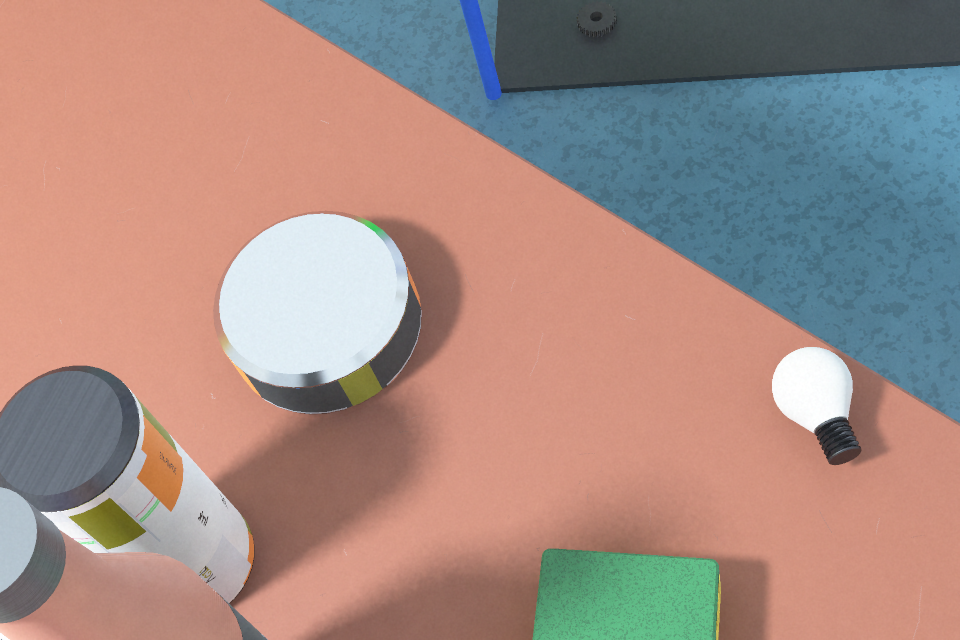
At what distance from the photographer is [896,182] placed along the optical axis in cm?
137.0

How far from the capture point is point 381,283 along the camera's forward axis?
60.3 centimetres

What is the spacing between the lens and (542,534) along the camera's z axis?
1.889 feet

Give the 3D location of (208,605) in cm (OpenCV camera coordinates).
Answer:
(-8.1, 8.5, 43.3)

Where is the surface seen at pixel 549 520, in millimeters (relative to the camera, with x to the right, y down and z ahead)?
(28, 80, 578)

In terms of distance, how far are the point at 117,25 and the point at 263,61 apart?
88 mm

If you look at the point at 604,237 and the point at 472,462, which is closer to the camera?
the point at 472,462

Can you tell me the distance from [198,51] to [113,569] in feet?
1.268

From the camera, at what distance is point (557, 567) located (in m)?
0.538

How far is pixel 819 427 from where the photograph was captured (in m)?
0.556

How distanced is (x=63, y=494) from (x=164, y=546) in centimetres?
6.0

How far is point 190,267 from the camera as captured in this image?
666 mm

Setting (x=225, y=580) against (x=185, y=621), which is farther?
(x=225, y=580)

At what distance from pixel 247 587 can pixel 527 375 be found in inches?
5.68

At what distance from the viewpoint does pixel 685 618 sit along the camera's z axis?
1.709 ft

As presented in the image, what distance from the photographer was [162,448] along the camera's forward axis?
500 millimetres

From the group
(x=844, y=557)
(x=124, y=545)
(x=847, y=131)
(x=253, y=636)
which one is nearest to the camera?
(x=253, y=636)

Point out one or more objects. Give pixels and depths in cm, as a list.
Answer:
- bulb (818, 399): 55.4 cm
